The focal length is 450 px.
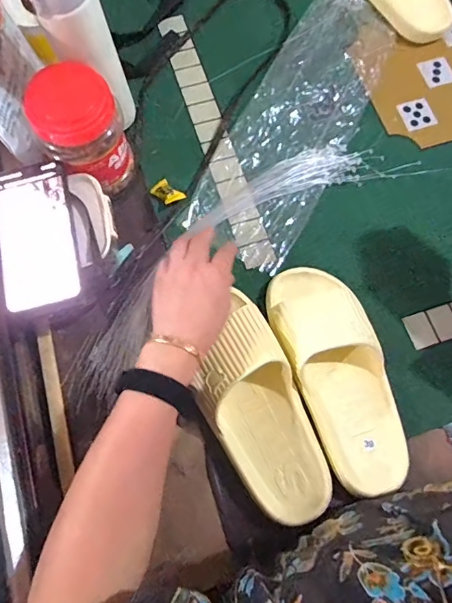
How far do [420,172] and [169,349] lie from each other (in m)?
0.411

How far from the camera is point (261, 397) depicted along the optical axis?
474mm

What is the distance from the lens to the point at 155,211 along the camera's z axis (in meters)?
0.562

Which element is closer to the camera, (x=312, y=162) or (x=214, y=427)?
(x=214, y=427)

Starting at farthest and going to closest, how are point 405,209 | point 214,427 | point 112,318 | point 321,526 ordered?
point 405,209, point 112,318, point 214,427, point 321,526

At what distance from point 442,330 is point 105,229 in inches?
15.51

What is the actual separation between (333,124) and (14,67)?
15.39 inches

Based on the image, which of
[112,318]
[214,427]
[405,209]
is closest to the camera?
[214,427]

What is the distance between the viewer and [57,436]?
48.2 cm

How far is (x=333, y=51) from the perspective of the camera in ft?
2.048

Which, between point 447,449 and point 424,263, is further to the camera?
point 424,263

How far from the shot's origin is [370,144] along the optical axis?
0.595 meters

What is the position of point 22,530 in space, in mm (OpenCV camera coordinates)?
(-164, 185, 368)

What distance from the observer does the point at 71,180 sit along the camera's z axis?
48.4 centimetres

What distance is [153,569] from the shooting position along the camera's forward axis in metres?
0.426

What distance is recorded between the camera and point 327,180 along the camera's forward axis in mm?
568

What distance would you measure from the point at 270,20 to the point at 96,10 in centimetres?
30.6

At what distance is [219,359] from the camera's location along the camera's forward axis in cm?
45.3

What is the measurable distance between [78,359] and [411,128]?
524mm

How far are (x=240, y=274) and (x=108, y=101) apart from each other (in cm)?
23.3

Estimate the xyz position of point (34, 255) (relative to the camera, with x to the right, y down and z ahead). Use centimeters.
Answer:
(-19.3, -4.7, 45.9)

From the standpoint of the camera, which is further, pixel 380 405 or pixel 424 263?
pixel 424 263

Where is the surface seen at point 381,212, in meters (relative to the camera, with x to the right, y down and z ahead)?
(0.195, -0.112, 0.571)
